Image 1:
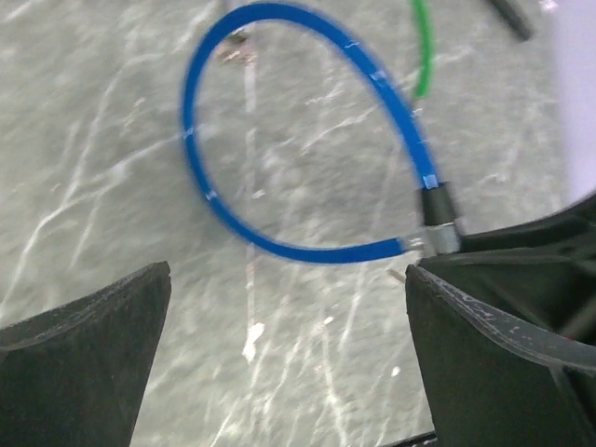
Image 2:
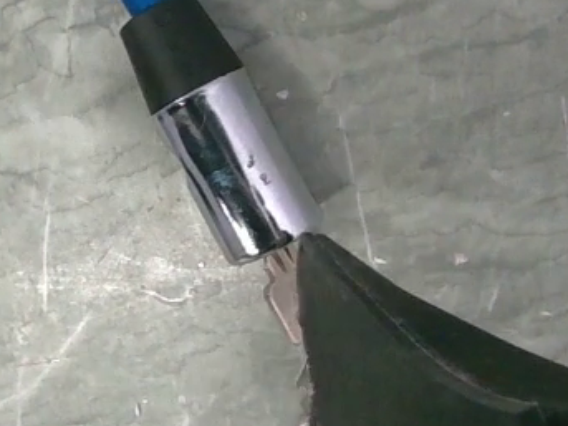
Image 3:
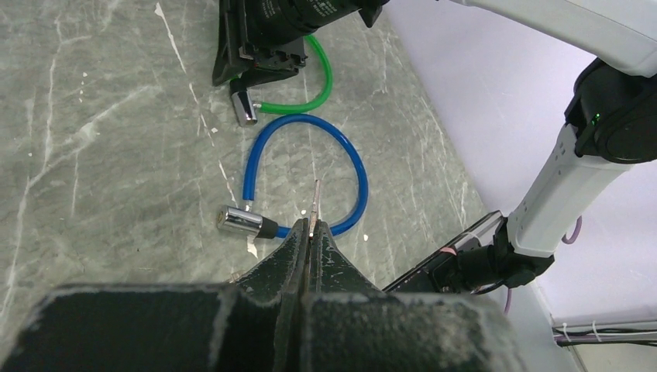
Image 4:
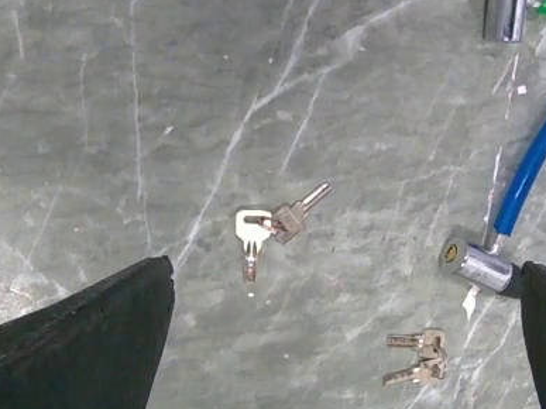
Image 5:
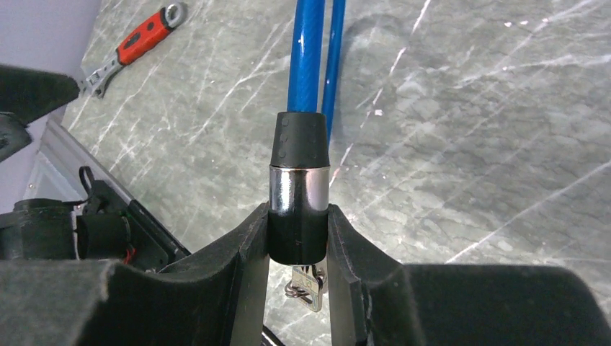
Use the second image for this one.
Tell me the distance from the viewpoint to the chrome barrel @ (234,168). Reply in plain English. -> 158 millimetres.
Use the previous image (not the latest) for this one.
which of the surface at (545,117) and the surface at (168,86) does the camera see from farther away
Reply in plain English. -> The surface at (545,117) is further.
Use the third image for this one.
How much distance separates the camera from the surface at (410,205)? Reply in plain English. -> The depth is 574 millimetres.
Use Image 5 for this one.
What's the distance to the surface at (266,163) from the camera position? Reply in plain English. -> 347 millimetres from the camera.
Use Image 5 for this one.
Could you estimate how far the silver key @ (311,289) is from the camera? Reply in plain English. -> Close to 137 millimetres.
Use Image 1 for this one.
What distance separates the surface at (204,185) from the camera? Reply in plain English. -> Maybe 347 millimetres.
